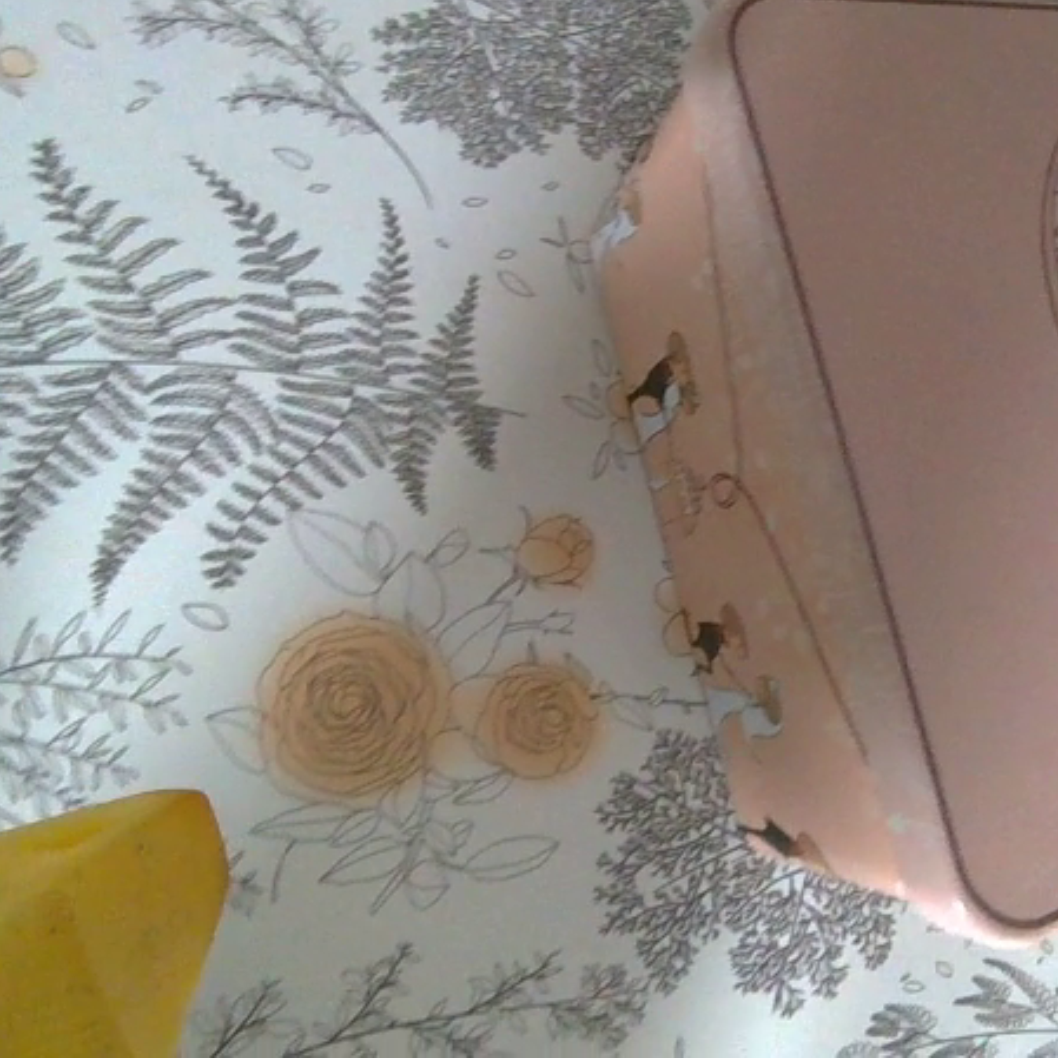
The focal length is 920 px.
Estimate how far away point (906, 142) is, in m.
0.18
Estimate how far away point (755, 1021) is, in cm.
21.7
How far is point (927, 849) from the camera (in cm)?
15.2
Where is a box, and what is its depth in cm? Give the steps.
Pixel: (1007, 309)
Endpoints: (1001, 5), (1001, 939)
Apparent span = 939 - 5 = 934 px
Physical span ≈ 18.4 cm
Distance from the camera = focal length · physical span / apparent span = 920 · 18.4 / 934 = 18.1 cm
